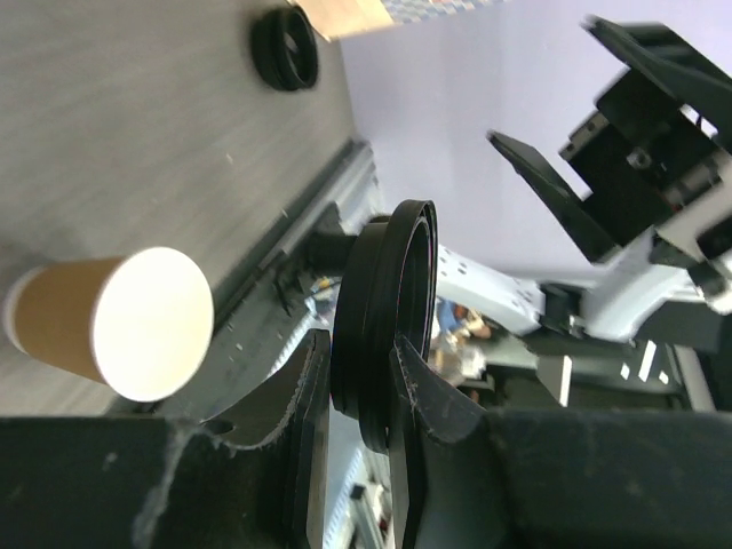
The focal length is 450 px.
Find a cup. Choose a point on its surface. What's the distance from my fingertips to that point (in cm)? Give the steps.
Where the fingertips would meet: pixel (356, 332), depth ≈ 14.9 cm
Cup: pixel (126, 323), depth ≈ 23.7 cm
Forward = object depth - fingertip depth = 23.7 - 14.9 = 8.8 cm
Right of the fingertips ≈ -12.5 cm
Down from the fingertips ≈ 0.6 cm
Total distance = √(forward² + right² + down²) = √(8.8² + (-12.5)² + 0.6²) = 15.3 cm
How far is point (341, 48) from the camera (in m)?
0.705
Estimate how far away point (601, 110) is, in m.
0.318
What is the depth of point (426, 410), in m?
0.078
